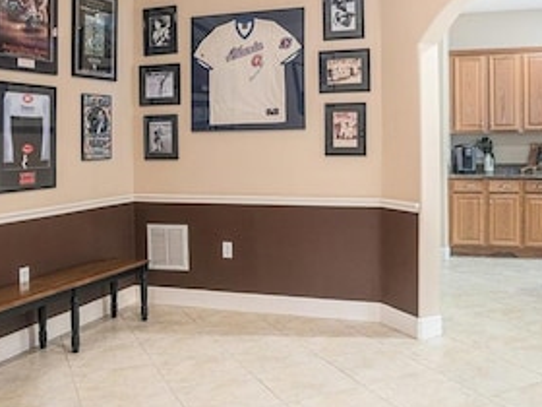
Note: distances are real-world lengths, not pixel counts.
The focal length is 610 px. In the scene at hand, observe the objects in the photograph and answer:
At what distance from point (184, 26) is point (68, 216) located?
64.2 inches

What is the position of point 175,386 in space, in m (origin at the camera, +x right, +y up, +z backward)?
(-0.48, -0.94, -3.36)

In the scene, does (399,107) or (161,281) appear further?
(161,281)

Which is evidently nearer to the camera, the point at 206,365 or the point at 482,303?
the point at 206,365

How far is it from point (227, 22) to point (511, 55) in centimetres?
371

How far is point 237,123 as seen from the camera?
15.0ft

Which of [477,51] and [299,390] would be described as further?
[477,51]

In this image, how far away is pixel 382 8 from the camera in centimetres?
401

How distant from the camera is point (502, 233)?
6.49 meters

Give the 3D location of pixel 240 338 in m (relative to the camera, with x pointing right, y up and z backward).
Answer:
(-0.17, -0.86, -4.09)

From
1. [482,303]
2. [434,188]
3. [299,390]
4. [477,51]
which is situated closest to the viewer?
[299,390]

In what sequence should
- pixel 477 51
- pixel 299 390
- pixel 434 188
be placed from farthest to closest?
pixel 477 51 → pixel 434 188 → pixel 299 390

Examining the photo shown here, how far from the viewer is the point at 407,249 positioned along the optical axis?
3981 millimetres

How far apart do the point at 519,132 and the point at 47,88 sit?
17.0 ft

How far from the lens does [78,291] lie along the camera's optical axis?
13.1 feet

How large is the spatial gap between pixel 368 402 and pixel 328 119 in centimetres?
198

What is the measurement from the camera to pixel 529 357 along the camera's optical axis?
356cm

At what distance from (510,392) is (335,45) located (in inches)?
97.1

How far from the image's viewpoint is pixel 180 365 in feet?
12.0

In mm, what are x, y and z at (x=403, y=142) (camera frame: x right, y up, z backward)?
(885, 407, -3942)

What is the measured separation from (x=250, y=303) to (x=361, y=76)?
186 cm

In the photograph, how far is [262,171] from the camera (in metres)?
4.56

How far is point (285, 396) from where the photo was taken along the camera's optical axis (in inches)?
125
